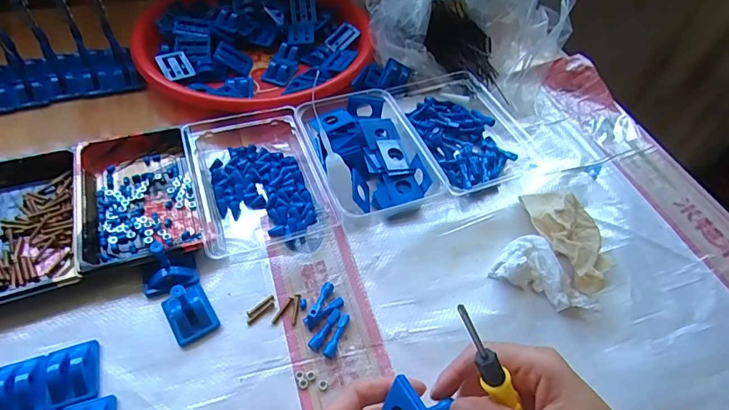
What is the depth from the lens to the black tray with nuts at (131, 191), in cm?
41.7
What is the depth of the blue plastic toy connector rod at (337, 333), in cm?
35.2
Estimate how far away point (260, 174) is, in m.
0.423
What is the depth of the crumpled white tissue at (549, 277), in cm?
38.5
